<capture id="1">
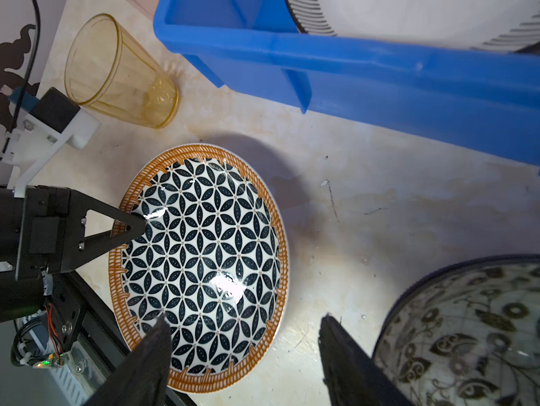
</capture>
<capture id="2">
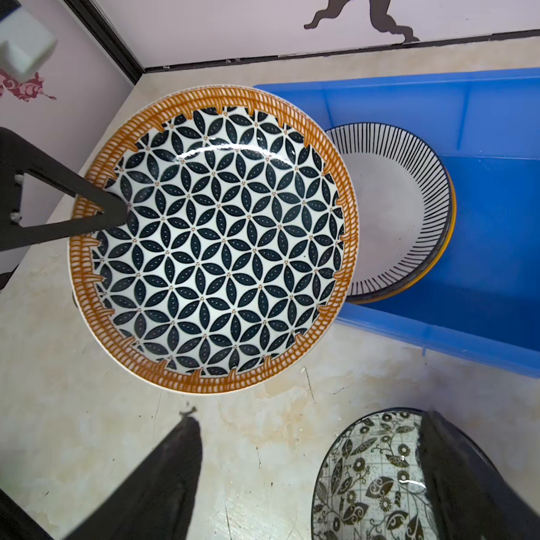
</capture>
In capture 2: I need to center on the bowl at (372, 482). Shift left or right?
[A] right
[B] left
[A]
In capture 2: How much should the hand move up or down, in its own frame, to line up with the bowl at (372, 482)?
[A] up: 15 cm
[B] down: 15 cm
[B]
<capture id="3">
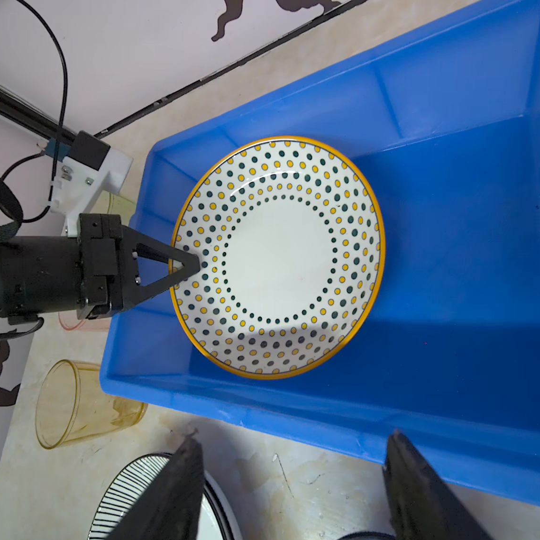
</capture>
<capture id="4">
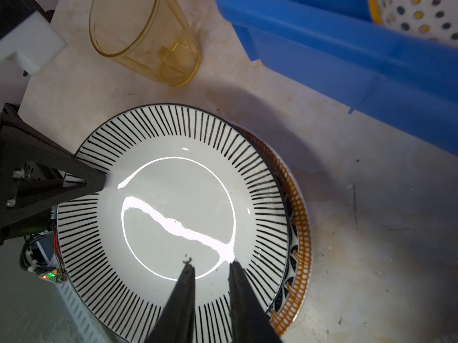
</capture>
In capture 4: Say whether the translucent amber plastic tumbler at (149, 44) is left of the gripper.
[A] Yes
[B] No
[A]
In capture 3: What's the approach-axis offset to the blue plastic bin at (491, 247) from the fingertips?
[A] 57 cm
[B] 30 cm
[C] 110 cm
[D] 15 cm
[D]
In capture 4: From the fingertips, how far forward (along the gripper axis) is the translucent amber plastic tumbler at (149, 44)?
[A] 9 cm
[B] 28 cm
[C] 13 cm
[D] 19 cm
[C]
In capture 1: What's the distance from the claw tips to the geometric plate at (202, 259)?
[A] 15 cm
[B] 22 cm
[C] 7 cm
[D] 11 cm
[A]
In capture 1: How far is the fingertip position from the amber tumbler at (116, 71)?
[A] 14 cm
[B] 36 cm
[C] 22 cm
[C]
